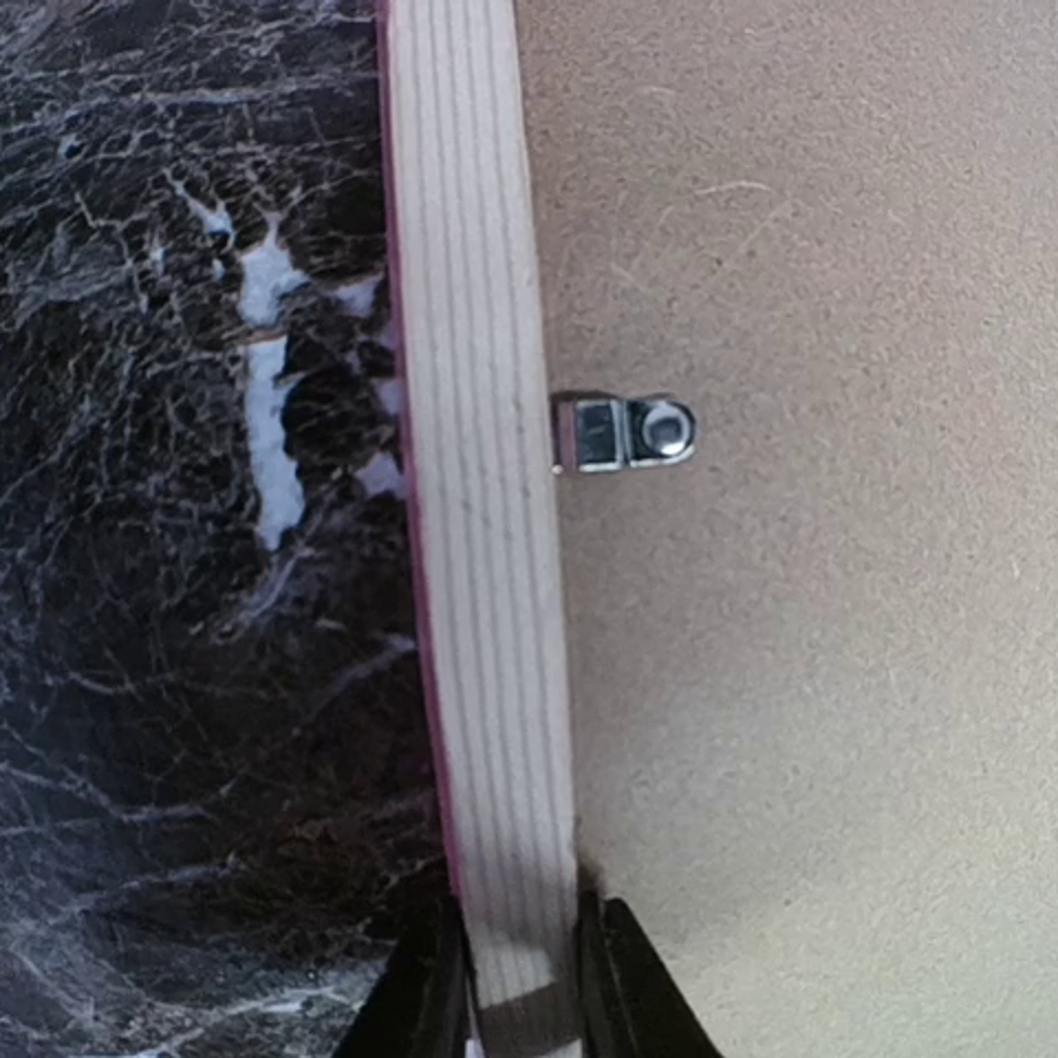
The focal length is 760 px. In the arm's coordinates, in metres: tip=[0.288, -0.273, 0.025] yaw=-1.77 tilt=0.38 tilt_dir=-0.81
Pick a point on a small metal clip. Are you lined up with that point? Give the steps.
Small metal clip: at (605, 430)
Spot straight below the gripper: (523, 932)
Gap right in the image ≈ 0.011 m
Gap up in the image ≈ 0.066 m
Image right, in the arm's axes = (cos(yaw), sin(yaw)) = (cos(-1.77), sin(-1.77)) = (-0.198, -0.980)
Image up, in the arm's axes = (-sin(yaw), cos(yaw)) = (0.980, -0.198)
Move = gap right × image right + gap up × image up = 0.011 × (-0.198, -0.980) + 0.066 × (0.980, -0.198) = (0.063, -0.024) m
New position = tip + move = (0.288, -0.273) + (0.063, -0.024) = (0.351, -0.297) m
Length of the move = √(0.063² + (-0.024)²) = 0.067 m
Lined up (within 0.02 m)? 0.067 ≥ 0.02, so no
